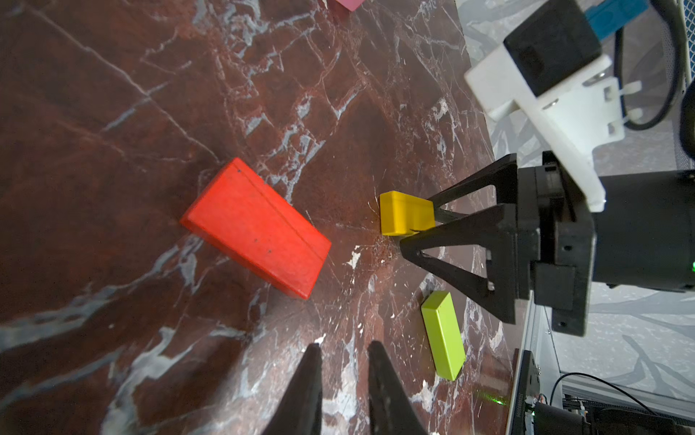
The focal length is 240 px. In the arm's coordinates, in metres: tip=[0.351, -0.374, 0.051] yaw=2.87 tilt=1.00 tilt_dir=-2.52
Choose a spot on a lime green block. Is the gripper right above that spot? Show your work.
Lime green block: at (438, 307)
Going straight down, the gripper lands at: (294, 339)
Gap right in the image ≈ 0.127 m
Gap up in the image ≈ 0.007 m
Image right, in the arm's axes = (cos(yaw), sin(yaw)) = (cos(2.87), sin(2.87)) = (-0.963, 0.268)
Image up, in the arm's axes = (-sin(yaw), cos(yaw)) = (-0.268, -0.963)
Move = gap right × image right + gap up × image up = 0.127 × (-0.963, 0.268) + 0.007 × (-0.268, -0.963) = (-0.124, 0.027) m
Goal = tip + move = (0.351, -0.374) + (-0.124, 0.027) = (0.227, -0.347) m
Length of the move = √((-0.124)² + 0.027²) = 0.127 m
Lined up (within 0.02 m)? 0.127 ≥ 0.02, so no
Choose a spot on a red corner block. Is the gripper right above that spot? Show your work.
Red corner block: at (240, 215)
Going straight down, the gripper lands at: (294, 339)
Gap right in the image ≈ -0.038 m
Gap up in the image ≈ 0.050 m
Image right, in the arm's axes = (cos(yaw), sin(yaw)) = (cos(2.87), sin(2.87)) = (-0.963, 0.268)
Image up, in the arm's axes = (-sin(yaw), cos(yaw)) = (-0.268, -0.963)
Move = gap right × image right + gap up × image up = -0.038 × (-0.963, 0.268) + 0.050 × (-0.268, -0.963) = (0.023, -0.058) m
Goal = tip + move = (0.351, -0.374) + (0.023, -0.058) = (0.374, -0.432) m
Length of the move = √(0.023² + (-0.058)²) = 0.062 m
Lined up (within 0.02 m)? 0.062 ≥ 0.02, so no
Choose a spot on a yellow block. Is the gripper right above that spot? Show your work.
Yellow block: at (406, 210)
Going straight down, the gripper lands at: (294, 339)
Gap right in the image ≈ 0.083 m
Gap up in the image ≈ 0.074 m
Image right, in the arm's axes = (cos(yaw), sin(yaw)) = (cos(2.87), sin(2.87)) = (-0.963, 0.268)
Image up, in the arm's axes = (-sin(yaw), cos(yaw)) = (-0.268, -0.963)
Move = gap right × image right + gap up × image up = 0.083 × (-0.963, 0.268) + 0.074 × (-0.268, -0.963) = (-0.100, -0.049) m
Goal = tip + move = (0.351, -0.374) + (-0.100, -0.049) = (0.251, -0.423) m
Length of the move = √((-0.100)² + (-0.049)²) = 0.111 m
Lined up (within 0.02 m)? 0.111 ≥ 0.02, so no
